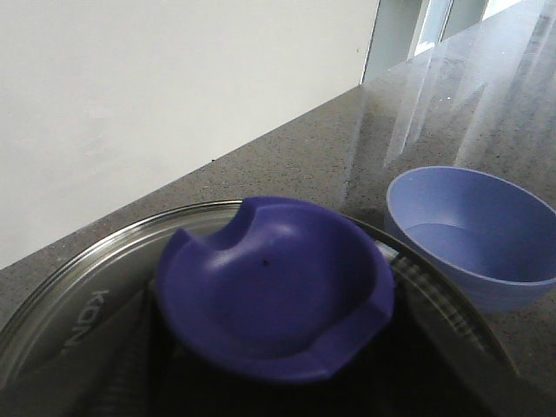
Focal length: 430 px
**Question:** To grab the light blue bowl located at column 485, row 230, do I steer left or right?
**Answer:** For the light blue bowl located at column 485, row 230, it's right.

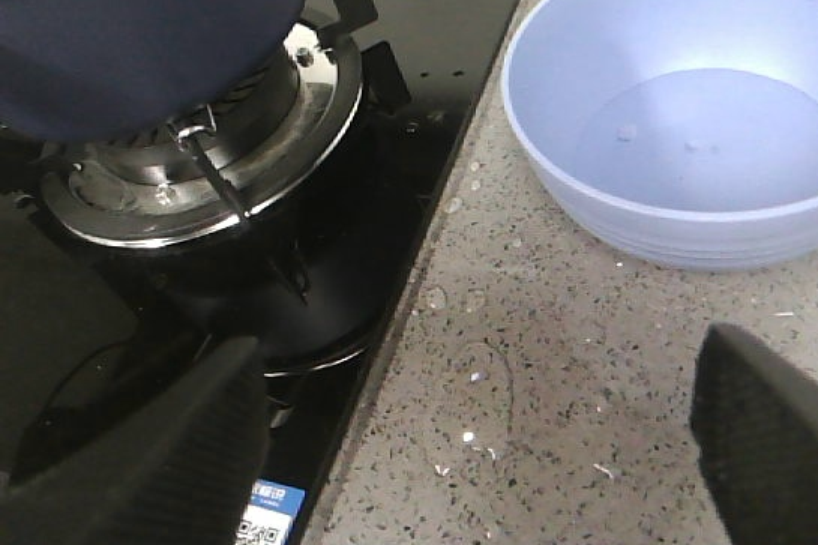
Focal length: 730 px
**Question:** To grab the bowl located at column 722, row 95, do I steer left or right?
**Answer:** For the bowl located at column 722, row 95, it's right.

